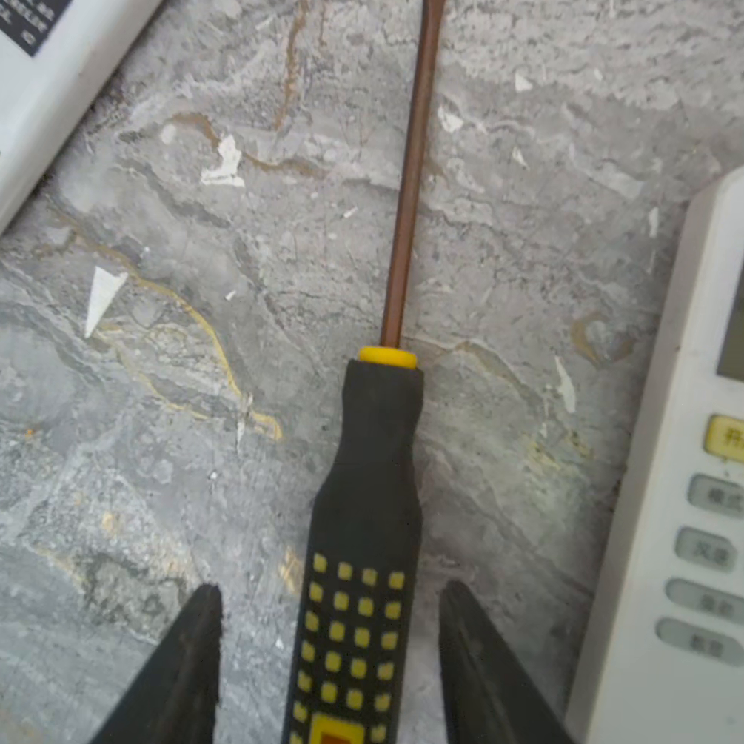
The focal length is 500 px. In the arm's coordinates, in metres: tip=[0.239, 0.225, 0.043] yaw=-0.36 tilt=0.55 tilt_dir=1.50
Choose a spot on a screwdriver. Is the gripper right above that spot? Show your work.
Screwdriver: at (363, 507)
Going straight down, the gripper lands at: (331, 583)
Gap right in the picture ~ 0.006 m
Gap up in the picture ~ 0.014 m
Picture right, in the arm's axes = (cos(yaw), sin(yaw)) = (cos(-0.36), sin(-0.36)) = (0.936, -0.352)
Picture up, in the arm's axes = (-sin(yaw), cos(yaw)) = (0.352, 0.936)
Move = gap right * picture right + gap up * picture up = 0.006 * (0.936, -0.352) + 0.014 * (0.352, 0.936) = (0.011, 0.011) m
New position = tip + move = (0.239, 0.225) + (0.011, 0.011) = (0.250, 0.236) m
Length of the move = sqrt(0.011**2 + 0.011**2) = 0.016 m
Lined up (within 0.02 m)? 0.016 < 0.02, so yes
